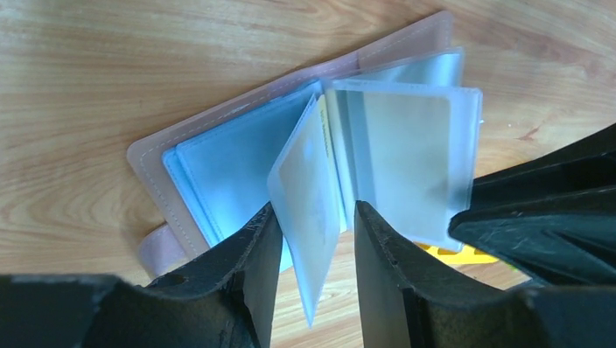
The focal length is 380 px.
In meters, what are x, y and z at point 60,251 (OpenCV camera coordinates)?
(-0.094, 0.029, 0.147)

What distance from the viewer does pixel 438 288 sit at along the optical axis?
0.07 m

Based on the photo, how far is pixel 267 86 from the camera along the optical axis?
0.15m

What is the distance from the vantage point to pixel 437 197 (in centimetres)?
16.7

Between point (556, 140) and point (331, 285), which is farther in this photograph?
point (556, 140)

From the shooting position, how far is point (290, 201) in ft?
0.46

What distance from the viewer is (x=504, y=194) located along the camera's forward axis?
163mm

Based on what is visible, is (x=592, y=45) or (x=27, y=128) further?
(x=592, y=45)

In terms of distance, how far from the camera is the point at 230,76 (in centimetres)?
14.5

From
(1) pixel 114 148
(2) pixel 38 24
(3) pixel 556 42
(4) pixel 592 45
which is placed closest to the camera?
(2) pixel 38 24

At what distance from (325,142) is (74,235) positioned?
107mm

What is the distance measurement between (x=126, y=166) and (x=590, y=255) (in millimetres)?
181

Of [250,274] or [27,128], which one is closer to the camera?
[250,274]

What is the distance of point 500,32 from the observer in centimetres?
21.1

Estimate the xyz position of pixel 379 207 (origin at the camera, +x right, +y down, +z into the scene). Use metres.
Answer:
(0.035, 0.017, 0.187)

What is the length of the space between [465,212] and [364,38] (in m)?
0.09

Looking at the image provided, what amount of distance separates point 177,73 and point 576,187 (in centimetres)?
16.5

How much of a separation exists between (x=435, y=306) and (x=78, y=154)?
12.9cm

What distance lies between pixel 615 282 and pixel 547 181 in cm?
4.7

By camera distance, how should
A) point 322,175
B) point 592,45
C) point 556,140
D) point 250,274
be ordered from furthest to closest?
point 556,140
point 592,45
point 322,175
point 250,274

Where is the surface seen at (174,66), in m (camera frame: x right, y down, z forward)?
(-0.047, -0.038, 0.133)

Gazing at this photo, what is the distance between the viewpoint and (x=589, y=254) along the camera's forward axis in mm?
143

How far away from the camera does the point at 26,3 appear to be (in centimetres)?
10.5
